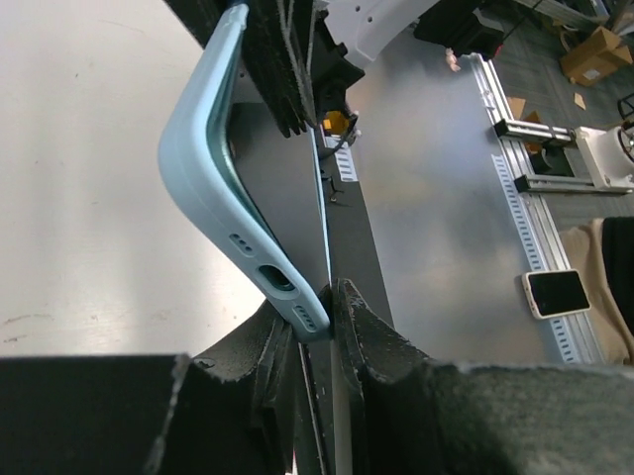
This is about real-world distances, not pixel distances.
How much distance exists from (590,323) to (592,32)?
2767 mm

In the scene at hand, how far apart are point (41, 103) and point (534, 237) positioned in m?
0.773

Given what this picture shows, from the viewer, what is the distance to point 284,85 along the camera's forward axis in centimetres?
16.6

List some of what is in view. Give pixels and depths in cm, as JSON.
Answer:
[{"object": "cyan phone case", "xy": [209, 189], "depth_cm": 7.1}]

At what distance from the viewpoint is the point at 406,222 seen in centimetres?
58.1

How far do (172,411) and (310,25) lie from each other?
0.203 m

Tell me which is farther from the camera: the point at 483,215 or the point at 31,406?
the point at 483,215

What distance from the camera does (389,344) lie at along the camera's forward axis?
8.4 centimetres

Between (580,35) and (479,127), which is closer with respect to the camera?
(479,127)

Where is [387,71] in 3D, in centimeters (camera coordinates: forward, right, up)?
(68.5, 12.5, 30.1)

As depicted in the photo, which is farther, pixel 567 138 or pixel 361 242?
pixel 567 138

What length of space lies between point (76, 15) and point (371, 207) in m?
0.441

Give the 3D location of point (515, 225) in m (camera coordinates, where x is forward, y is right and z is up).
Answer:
(0.701, 0.360, 0.029)

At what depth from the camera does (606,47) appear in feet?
7.860

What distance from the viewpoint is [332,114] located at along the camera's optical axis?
56.2 centimetres

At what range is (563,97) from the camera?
2516 millimetres

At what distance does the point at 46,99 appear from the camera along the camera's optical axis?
1.344 feet

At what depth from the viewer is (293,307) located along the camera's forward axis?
0.319ft
